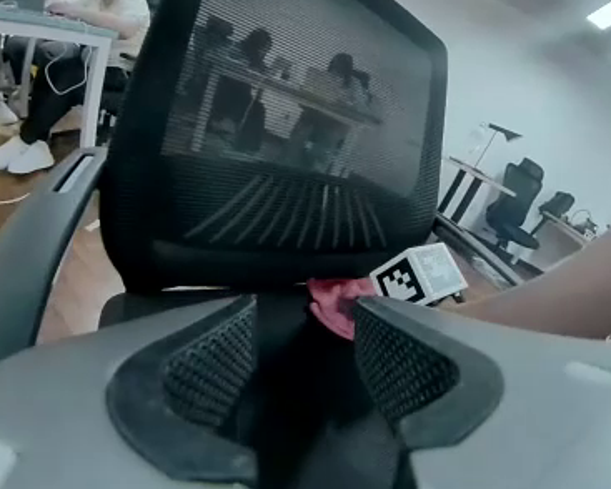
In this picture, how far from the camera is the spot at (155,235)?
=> Roughly 9.3 in.
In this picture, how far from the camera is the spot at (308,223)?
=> Roughly 13.2 in.
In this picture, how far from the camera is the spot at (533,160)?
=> Roughly 80.9 in.
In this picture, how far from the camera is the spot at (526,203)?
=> Roughly 83.1 in.
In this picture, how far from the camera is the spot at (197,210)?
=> Roughly 9.7 in.
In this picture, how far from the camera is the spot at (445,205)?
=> Roughly 83.6 in.
